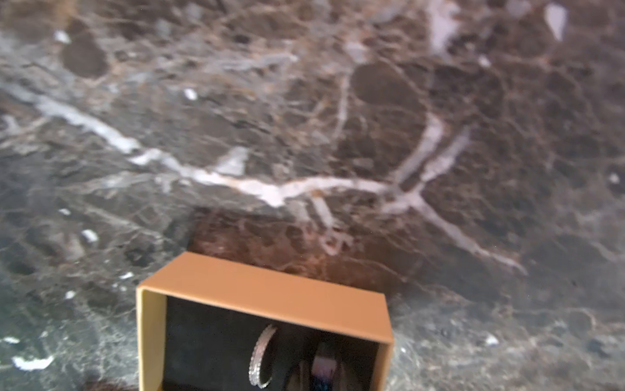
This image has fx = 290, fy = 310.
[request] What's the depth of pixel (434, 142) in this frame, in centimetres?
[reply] 9.4 centimetres
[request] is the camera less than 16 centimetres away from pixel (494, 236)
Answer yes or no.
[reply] yes
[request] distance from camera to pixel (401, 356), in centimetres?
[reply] 11.0 centimetres
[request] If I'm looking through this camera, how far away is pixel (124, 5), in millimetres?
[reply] 97 millimetres
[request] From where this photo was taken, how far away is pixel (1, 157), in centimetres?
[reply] 11.4 centimetres
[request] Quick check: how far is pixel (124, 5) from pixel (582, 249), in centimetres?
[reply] 16.5 centimetres
